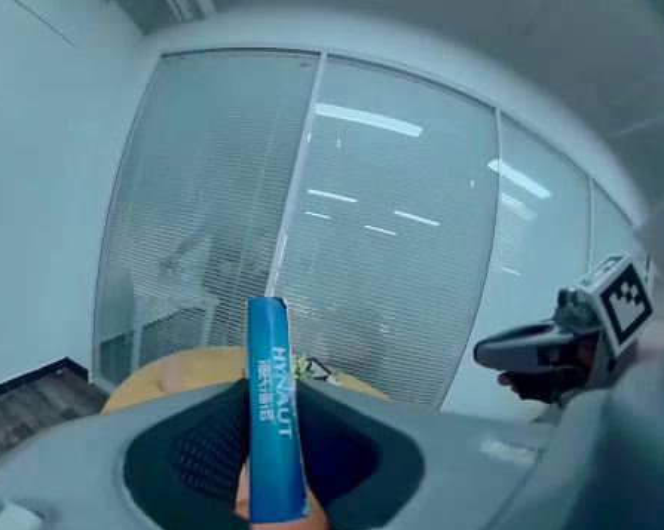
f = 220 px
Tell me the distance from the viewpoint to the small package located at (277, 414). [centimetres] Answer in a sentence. I'd estimate 8.8 centimeters.
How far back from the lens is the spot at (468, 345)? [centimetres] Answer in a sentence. Its depth is about 119.0 centimeters.
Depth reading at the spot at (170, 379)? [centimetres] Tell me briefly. Somewhere near 46.9 centimeters.
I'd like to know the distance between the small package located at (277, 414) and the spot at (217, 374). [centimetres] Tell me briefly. ~74.9 centimeters
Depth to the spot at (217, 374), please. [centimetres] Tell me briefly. Roughly 66.0 centimeters.
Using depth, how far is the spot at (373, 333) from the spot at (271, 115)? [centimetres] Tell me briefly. roughly 126.3 centimeters
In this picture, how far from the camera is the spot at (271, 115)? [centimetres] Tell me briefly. Around 104.3 centimeters.
